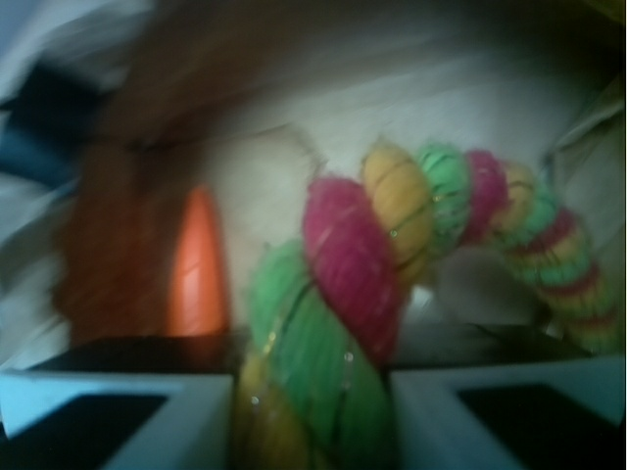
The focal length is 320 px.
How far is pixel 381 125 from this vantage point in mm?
151

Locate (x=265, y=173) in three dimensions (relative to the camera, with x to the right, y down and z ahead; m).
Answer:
(-0.017, -0.034, 0.169)

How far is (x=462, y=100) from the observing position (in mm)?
139

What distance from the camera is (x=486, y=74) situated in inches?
5.23

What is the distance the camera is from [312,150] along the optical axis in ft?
0.53

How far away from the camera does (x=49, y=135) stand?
0.322 feet

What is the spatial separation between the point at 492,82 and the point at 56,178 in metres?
0.17

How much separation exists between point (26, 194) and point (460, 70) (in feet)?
0.57

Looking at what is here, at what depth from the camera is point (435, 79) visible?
0.14m

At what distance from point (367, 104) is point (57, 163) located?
13.0 centimetres

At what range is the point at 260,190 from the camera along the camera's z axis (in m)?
0.17

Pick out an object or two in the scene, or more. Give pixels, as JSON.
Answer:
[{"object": "multicolored rope", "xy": [334, 323]}]

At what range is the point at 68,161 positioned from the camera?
10.3 cm

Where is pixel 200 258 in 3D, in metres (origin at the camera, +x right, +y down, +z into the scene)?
(-0.054, 0.010, 0.178)
